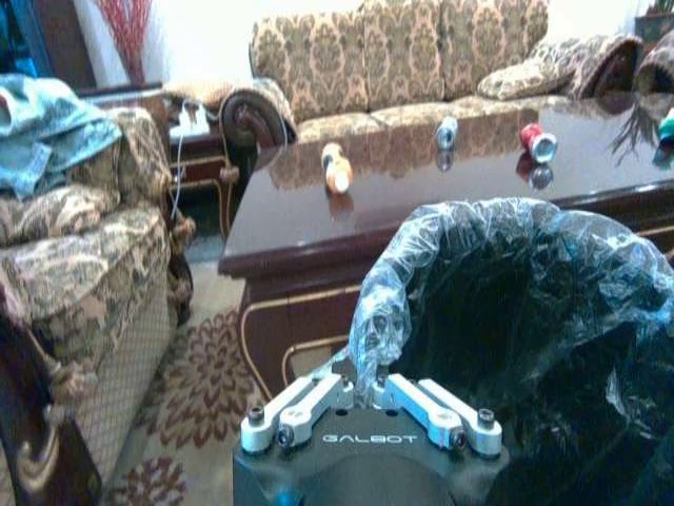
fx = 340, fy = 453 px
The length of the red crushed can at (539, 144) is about 11.0 centimetres.
